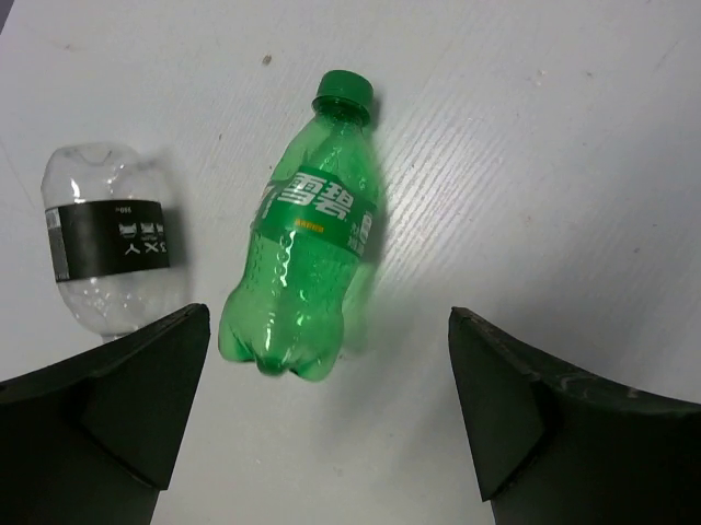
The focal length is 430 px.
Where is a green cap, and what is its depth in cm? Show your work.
Pixel: (342, 84)
Opposite edges: (320, 82), (371, 99)
Apparent size = sqrt((371 - 320)^2 + (99 - 82)^2) = 54 px
True size ≈ 2.8 cm
Distance from the camera = focal length * true size / apparent size = 430 * 2.8 / 54 = 22.3 cm
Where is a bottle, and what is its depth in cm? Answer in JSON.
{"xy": [280, 323], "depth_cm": 19.6}
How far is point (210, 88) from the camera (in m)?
0.28
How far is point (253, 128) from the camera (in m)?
0.27
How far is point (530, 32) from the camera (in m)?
0.22
